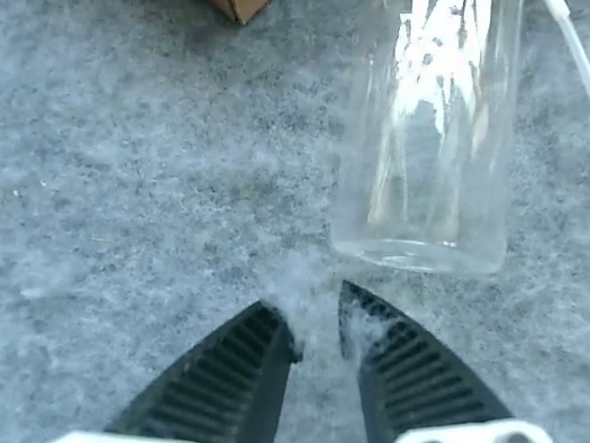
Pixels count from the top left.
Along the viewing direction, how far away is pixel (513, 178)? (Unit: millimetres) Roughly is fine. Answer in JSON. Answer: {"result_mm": 142}
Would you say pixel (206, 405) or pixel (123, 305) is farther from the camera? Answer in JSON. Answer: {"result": "pixel (123, 305)"}
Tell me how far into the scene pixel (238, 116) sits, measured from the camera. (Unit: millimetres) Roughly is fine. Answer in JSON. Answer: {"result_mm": 153}
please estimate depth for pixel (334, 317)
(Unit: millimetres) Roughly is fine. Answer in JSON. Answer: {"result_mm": 140}
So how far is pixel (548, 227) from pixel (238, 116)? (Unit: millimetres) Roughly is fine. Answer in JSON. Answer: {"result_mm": 95}
